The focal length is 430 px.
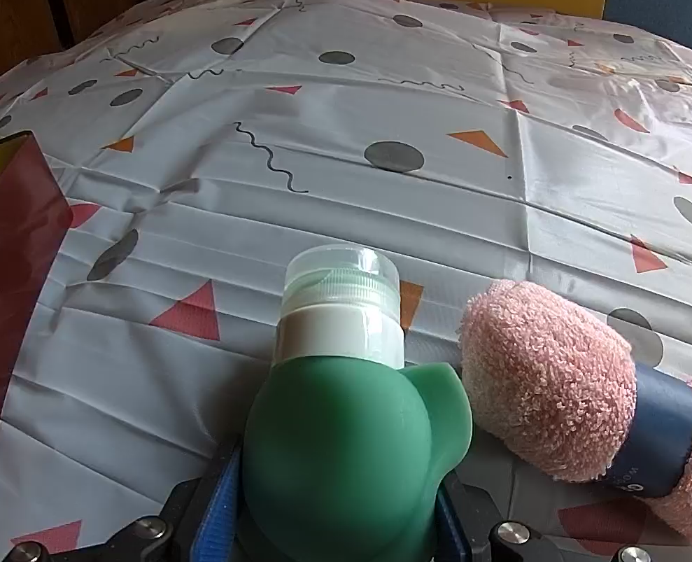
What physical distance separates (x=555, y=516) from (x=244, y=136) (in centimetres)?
23.0

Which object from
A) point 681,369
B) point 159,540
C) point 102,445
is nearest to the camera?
point 159,540

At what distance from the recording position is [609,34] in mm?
452

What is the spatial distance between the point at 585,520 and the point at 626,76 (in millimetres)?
449

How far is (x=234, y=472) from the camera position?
9.2 centimetres

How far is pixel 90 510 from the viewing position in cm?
10.0

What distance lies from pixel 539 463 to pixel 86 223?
0.220 m

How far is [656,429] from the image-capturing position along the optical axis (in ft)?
0.298

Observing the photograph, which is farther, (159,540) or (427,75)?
(427,75)

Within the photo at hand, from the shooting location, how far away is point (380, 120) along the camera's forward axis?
0.809 feet

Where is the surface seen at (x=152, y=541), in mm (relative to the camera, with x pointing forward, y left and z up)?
(65, 37, -49)

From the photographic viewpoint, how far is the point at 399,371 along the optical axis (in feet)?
0.328

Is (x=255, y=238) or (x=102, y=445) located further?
(x=255, y=238)

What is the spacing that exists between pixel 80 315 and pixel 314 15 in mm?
377

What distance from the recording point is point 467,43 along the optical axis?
382 mm

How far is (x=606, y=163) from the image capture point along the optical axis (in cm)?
23.9

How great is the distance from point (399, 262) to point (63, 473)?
14.5cm

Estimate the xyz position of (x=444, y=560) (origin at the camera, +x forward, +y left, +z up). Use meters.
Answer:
(0.076, -0.022, -0.059)

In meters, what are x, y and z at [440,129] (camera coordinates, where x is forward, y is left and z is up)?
(0.242, -0.056, 0.091)

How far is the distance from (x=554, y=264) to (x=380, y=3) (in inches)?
15.14

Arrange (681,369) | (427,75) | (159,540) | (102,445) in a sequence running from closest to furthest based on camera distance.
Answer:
(159,540) → (102,445) → (681,369) → (427,75)

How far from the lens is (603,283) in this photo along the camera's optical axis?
0.168 metres

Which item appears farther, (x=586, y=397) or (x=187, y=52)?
(x=187, y=52)
